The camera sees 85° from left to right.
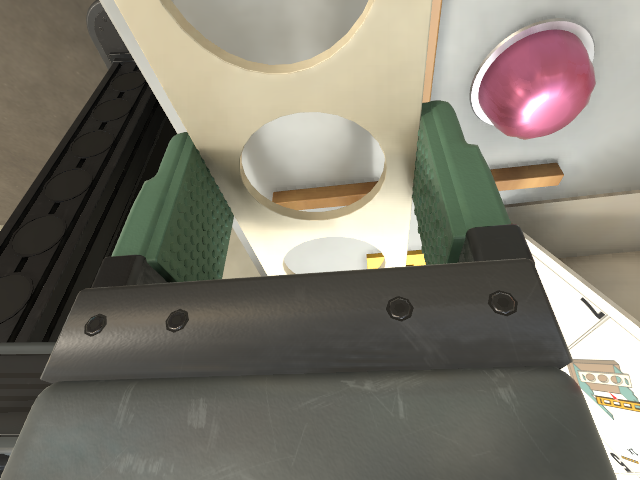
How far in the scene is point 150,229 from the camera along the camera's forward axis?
93 millimetres

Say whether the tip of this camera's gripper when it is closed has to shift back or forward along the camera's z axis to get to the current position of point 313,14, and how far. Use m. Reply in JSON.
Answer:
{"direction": "forward", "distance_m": 0.027}

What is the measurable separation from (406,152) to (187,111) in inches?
2.74

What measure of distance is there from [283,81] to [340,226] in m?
0.07

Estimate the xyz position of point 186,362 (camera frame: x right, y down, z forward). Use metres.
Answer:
(-0.024, 0.022, 0.063)

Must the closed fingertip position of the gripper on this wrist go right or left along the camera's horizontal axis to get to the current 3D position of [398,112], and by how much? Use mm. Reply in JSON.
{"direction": "right", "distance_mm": 26}

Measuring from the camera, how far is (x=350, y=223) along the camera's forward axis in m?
0.15

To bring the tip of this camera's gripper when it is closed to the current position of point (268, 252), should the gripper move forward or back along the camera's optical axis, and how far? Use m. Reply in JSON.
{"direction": "forward", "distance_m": 0.037}

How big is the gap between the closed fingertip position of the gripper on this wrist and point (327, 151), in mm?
94

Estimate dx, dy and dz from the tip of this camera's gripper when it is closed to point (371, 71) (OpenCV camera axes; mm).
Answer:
(16, -15, -36)

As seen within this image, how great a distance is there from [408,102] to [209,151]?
65 millimetres

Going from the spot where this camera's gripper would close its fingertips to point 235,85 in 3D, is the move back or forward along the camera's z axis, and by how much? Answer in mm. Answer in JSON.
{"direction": "back", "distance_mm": 32}

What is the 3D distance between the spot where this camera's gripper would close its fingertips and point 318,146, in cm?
9.2

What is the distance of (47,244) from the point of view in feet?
1.41

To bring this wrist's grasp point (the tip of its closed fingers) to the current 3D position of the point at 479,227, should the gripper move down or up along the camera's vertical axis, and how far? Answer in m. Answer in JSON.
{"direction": "down", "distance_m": 0.027}

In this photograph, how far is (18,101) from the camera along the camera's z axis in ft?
3.46

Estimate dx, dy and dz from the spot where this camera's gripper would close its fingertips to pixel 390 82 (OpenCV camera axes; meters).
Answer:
(0.022, -0.014, -0.033)

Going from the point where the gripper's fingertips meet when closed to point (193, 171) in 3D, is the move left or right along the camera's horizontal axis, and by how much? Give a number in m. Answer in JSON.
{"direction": "left", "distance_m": 0.038}

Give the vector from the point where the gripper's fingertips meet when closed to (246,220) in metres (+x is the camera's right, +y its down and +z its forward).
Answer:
(-0.028, 0.021, 0.017)

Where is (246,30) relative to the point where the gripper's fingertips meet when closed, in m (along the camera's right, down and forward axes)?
(-0.032, -0.068, 0.032)
